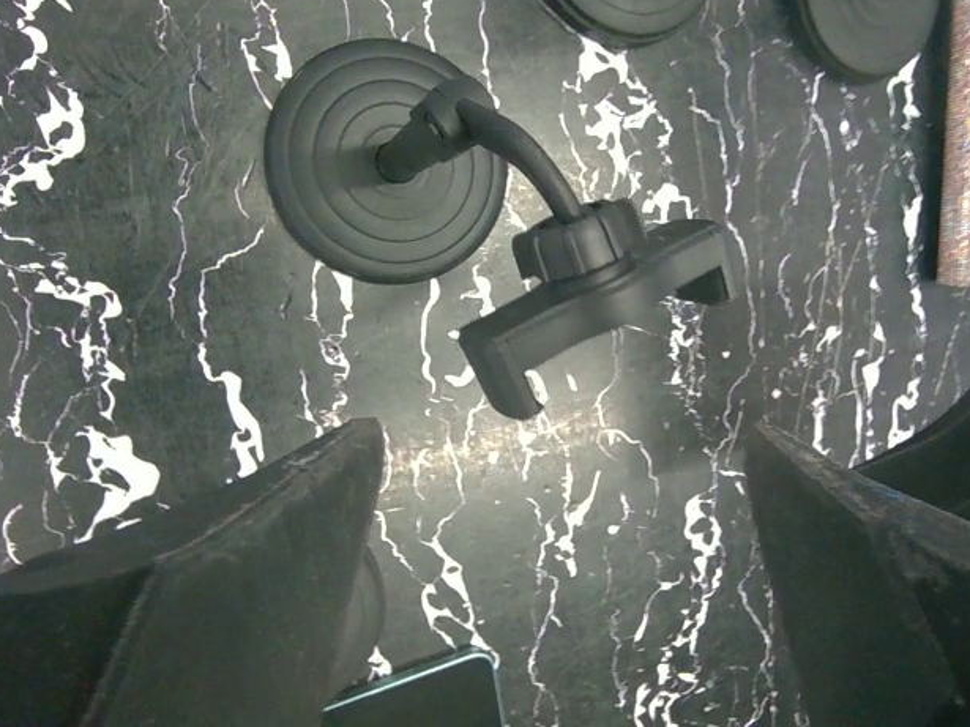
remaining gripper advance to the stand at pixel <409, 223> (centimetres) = 17.1
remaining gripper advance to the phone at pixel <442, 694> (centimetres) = 1.4
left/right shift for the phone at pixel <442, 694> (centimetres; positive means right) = -6.9
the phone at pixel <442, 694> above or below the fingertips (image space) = below
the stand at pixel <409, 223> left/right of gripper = left
